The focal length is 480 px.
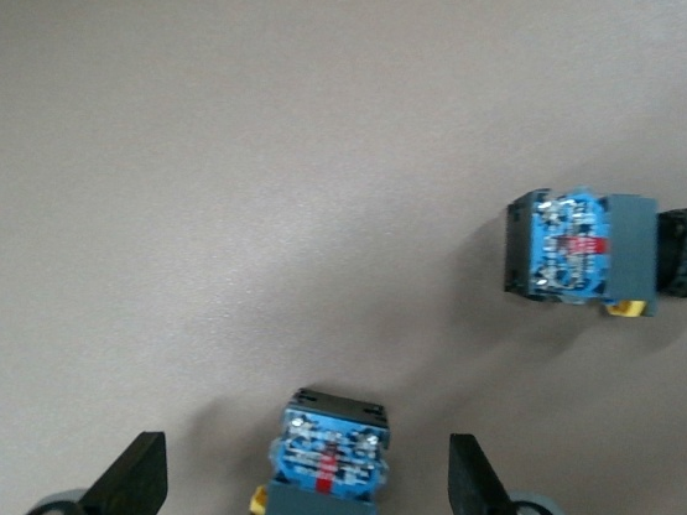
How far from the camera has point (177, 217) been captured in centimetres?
18.0

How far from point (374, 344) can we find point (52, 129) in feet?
0.485

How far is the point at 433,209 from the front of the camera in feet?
0.582

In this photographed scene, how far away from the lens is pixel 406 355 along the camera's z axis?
0.177 m

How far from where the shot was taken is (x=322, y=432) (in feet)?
0.499

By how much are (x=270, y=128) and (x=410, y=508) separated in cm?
15.0

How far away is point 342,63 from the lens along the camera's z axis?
17.9cm

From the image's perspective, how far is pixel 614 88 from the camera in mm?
176

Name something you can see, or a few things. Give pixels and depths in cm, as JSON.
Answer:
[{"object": "blue-faced button", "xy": [324, 473], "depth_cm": 15.0}]

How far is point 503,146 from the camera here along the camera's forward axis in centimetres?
17.7

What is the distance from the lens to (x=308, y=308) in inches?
7.02

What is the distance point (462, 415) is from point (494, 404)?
12 mm

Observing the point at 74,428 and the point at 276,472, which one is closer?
the point at 276,472

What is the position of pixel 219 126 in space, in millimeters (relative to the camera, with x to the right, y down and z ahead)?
(-47, -49, 181)

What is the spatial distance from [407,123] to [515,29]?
0.173ft

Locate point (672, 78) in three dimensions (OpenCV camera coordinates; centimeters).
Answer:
(12.0, -6.5, 17.5)

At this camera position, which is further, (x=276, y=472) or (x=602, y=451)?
(x=602, y=451)
